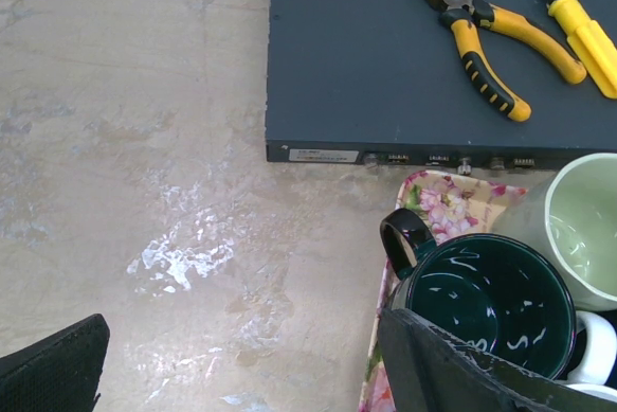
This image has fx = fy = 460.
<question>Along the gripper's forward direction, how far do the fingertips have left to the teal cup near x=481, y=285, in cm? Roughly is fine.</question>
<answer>10cm</answer>
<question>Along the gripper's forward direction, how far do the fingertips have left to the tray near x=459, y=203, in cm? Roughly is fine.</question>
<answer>17cm</answer>
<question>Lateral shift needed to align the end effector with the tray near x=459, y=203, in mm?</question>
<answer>right by 147mm</answer>
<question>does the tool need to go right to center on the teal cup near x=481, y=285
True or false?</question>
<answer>true</answer>
